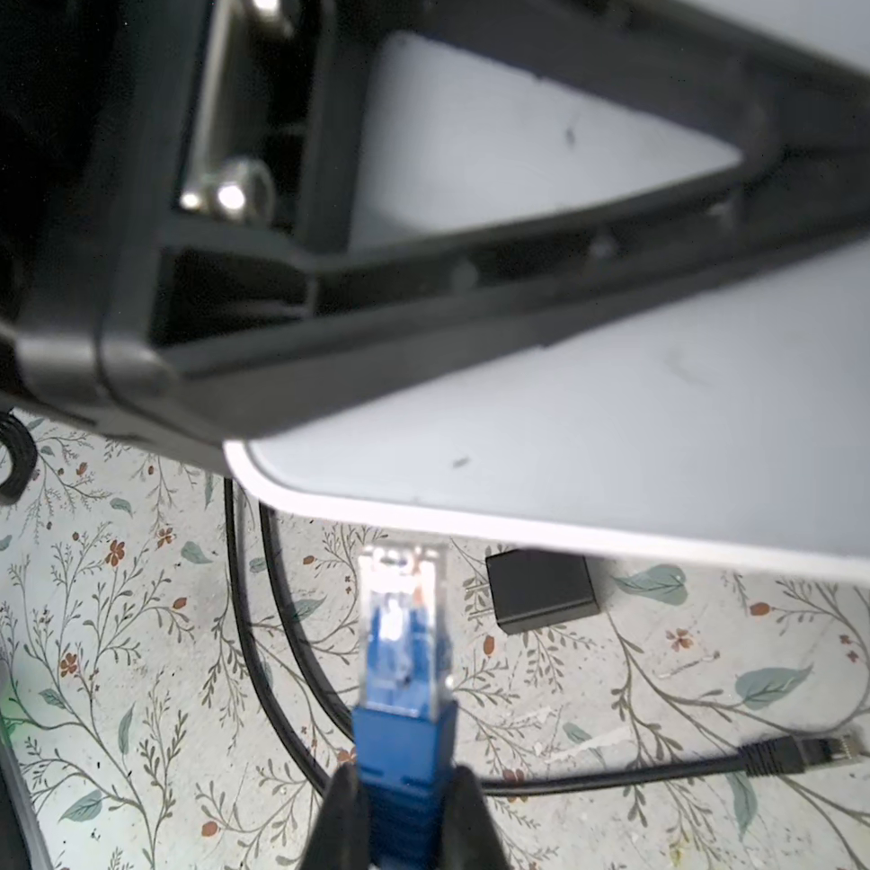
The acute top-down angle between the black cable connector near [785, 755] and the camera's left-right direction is 5 degrees.
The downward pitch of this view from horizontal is 55 degrees.
